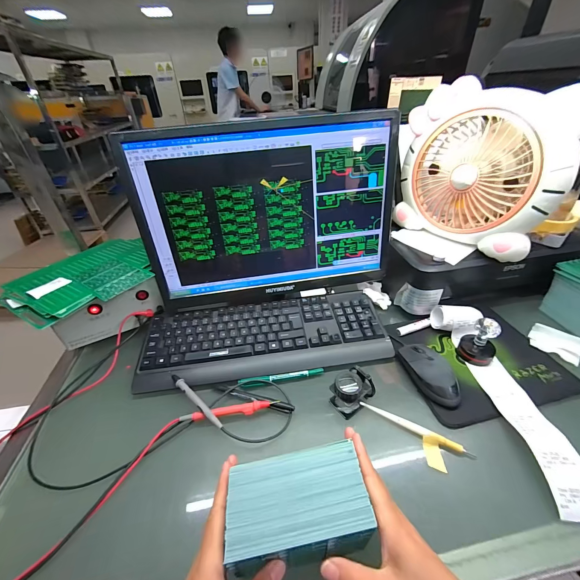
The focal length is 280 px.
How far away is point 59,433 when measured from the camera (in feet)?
1.31

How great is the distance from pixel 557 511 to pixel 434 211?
18.36 inches

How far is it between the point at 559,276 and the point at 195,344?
68.4cm

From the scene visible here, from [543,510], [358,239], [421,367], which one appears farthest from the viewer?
[358,239]

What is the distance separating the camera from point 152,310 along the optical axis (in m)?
0.56

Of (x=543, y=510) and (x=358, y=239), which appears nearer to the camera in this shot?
(x=543, y=510)

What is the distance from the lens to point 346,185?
0.48m

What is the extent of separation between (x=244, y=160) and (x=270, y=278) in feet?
2.12

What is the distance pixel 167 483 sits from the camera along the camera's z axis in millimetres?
345

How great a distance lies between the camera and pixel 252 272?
32.67 inches

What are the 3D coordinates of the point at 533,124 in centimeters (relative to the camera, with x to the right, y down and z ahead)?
(35.0, -23.8, 39.7)

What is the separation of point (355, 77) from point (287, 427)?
101.21 inches

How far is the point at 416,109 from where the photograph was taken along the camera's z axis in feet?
1.66

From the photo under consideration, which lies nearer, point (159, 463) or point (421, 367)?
point (159, 463)

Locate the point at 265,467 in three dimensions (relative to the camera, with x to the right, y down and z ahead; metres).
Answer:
(-0.025, 0.177, 0.275)

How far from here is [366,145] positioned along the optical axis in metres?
0.45

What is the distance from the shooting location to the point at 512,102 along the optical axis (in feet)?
1.36

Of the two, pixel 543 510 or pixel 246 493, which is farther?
pixel 543 510

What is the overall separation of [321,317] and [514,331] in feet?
1.17

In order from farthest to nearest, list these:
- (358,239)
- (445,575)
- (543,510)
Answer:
1. (358,239)
2. (543,510)
3. (445,575)

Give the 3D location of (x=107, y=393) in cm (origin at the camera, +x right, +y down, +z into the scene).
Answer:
(-29.7, 16.9, 44.9)

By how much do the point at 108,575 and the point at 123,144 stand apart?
0.52m

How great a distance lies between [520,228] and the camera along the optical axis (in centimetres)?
45.6
